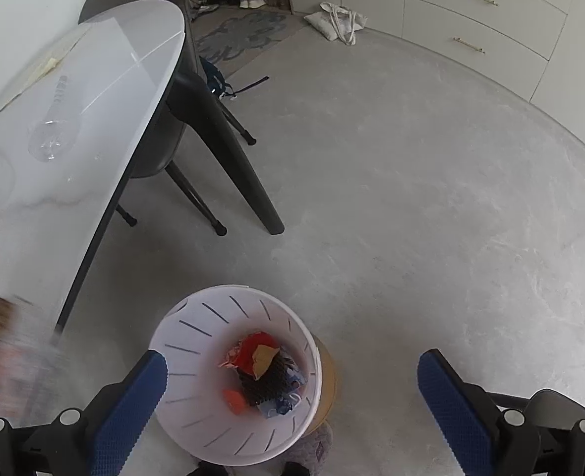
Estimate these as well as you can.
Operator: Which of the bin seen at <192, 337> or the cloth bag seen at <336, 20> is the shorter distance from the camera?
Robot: the bin
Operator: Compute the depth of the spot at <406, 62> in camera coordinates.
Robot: approximately 135.0 cm
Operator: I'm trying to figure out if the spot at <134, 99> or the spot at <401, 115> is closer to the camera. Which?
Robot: the spot at <134, 99>
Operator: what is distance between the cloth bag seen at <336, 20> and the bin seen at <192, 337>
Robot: approximately 180.9 cm
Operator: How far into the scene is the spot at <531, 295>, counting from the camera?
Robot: approximately 80.6 cm
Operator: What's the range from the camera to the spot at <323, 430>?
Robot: approximately 72.5 cm
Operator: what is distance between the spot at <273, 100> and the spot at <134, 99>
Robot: approximately 115.3 cm
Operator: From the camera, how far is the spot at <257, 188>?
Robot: approximately 78.1 cm
